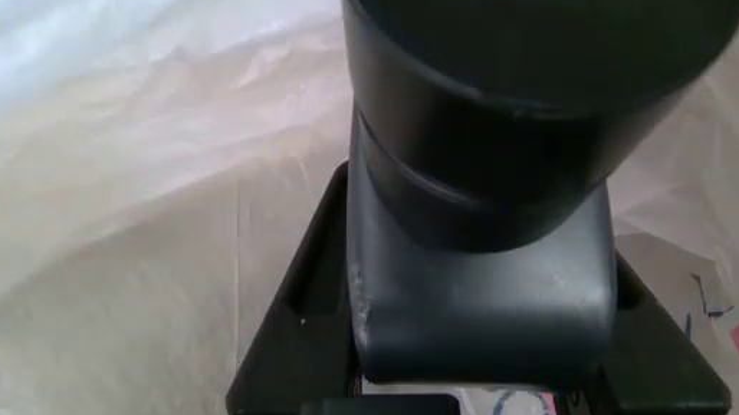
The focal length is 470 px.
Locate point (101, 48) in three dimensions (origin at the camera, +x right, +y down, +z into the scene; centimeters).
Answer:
(-10.3, -6.2, 18.5)

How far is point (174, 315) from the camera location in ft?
0.543

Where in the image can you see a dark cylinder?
[518,109]

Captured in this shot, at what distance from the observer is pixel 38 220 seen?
6.53 inches

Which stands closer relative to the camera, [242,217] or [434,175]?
[434,175]

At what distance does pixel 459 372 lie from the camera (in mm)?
72

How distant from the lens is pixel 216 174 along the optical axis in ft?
0.578

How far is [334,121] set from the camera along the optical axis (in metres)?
0.182

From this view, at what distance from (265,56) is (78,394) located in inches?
5.29

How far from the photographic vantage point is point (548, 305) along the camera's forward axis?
0.221ft

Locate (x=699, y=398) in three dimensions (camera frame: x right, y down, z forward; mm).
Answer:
(50, 29, 68)

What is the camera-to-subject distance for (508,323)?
68 mm

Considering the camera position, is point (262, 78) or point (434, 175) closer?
point (434, 175)

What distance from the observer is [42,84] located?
180 mm

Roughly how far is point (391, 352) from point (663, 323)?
4.9cm

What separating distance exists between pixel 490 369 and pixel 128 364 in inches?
5.35

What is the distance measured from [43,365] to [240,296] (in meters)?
0.065

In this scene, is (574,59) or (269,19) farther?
(269,19)
